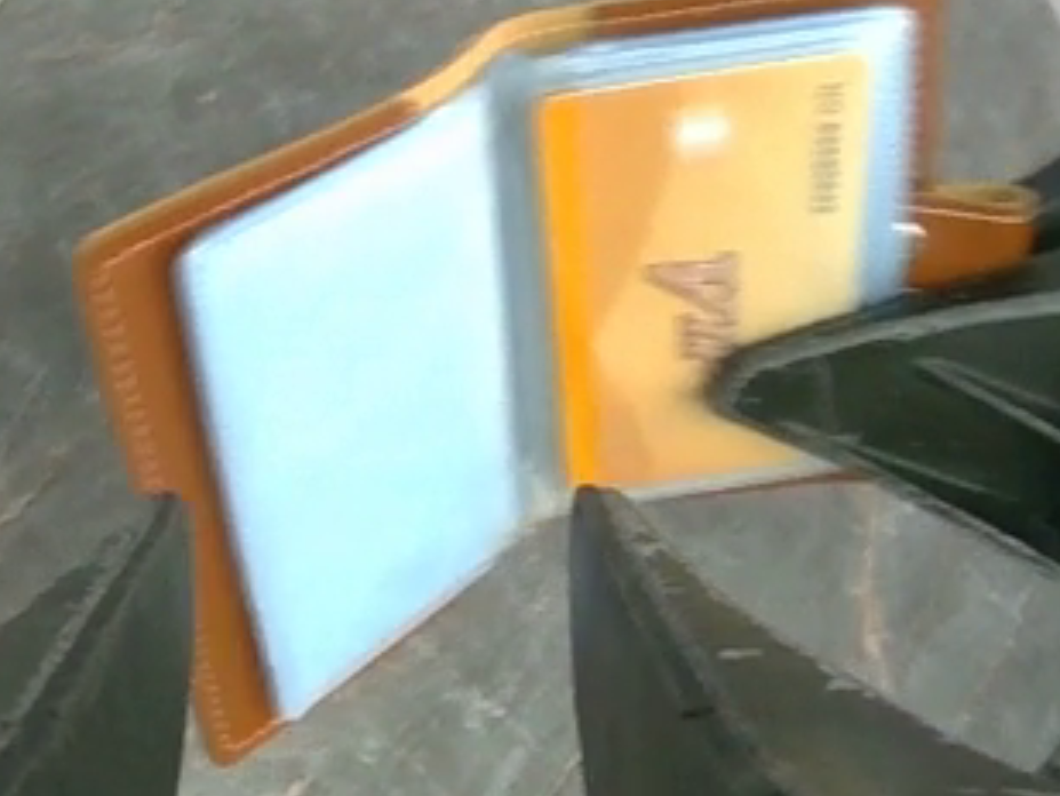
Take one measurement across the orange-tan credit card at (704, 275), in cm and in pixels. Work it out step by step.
Real size ≈ 5.5 cm
Edges: (549, 291), (866, 259)
Size in pixels = √((866 - 549)² + (291 - 259)²) = 319 px
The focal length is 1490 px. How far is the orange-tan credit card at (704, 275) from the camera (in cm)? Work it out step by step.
Depth = focal length · real size / size in pixels = 1490 · 5.5 / 319 = 25.7 cm
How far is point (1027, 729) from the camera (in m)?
0.491
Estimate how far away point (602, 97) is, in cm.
23.3
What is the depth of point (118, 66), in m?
0.368
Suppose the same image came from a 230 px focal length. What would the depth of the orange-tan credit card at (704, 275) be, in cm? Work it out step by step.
Depth = focal length · real size / size in pixels = 230 · 5.5 / 319 = 4.0 cm
